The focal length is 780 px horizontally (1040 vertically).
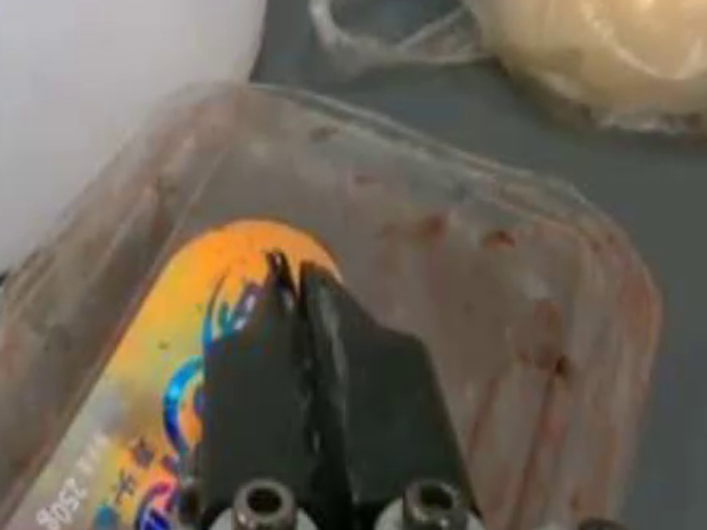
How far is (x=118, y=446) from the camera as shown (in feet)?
0.41

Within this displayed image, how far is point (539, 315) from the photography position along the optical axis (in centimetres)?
17.9

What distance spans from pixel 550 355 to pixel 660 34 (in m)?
0.07

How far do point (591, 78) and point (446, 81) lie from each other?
39mm

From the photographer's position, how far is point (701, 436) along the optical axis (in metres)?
0.17

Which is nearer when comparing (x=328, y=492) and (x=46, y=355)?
(x=328, y=492)

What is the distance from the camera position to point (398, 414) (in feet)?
0.35

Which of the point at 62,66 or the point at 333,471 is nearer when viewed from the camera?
the point at 333,471

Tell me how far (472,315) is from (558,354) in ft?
0.06

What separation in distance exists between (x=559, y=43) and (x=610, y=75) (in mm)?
14

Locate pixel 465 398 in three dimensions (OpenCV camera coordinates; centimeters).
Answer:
(2.2, 2.1, 16.7)

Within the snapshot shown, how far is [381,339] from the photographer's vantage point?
120 mm

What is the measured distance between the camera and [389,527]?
9.3cm

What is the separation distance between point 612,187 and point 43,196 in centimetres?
13.7

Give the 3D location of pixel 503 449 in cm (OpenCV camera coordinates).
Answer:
(2.9, 2.8, 16.1)

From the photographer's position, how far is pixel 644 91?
20.7 centimetres

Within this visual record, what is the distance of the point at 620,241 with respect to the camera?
0.634 feet

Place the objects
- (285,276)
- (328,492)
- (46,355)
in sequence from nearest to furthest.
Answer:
1. (328,492)
2. (285,276)
3. (46,355)

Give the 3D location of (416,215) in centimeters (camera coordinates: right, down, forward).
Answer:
(1.4, -0.9, 19.3)

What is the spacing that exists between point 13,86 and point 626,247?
0.455ft

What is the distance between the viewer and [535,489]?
156 mm

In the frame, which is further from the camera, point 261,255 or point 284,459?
point 261,255

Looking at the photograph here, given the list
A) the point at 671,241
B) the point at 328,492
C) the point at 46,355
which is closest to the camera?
the point at 328,492
